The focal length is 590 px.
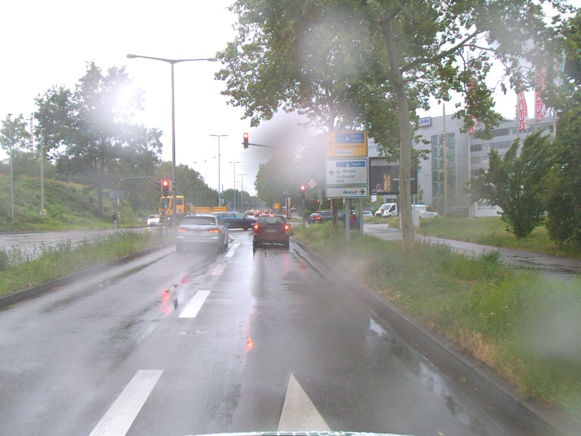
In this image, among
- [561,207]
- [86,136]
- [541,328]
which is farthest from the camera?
[86,136]

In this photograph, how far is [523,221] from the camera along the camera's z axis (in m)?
27.1

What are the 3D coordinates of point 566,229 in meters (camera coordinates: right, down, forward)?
(9.70, 0.37, 20.84)

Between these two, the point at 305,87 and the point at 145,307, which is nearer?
the point at 145,307

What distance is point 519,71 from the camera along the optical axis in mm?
15713

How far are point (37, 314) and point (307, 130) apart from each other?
1755 centimetres

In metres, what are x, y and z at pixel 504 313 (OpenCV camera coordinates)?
(2.31, 0.98, 6.39)

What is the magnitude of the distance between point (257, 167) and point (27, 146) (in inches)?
1851

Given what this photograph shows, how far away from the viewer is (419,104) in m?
28.1

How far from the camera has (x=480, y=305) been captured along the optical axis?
688 cm

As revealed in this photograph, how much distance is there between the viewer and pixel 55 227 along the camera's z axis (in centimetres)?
5698

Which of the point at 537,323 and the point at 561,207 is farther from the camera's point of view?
the point at 561,207

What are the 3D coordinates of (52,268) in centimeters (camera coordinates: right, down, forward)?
(-507, 103, 1237)

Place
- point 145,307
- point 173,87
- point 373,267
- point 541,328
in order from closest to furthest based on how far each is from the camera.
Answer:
point 541,328 → point 145,307 → point 373,267 → point 173,87

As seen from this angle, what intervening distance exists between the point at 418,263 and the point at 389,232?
14.1 m

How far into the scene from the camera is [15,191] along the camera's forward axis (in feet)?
214

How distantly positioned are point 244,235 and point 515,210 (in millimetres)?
12375

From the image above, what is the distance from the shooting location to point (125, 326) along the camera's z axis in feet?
25.6

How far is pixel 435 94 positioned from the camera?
25988 millimetres

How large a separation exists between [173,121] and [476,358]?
3114cm

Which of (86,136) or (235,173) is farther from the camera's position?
(86,136)

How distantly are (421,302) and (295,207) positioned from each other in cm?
1875

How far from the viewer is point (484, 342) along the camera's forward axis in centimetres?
588
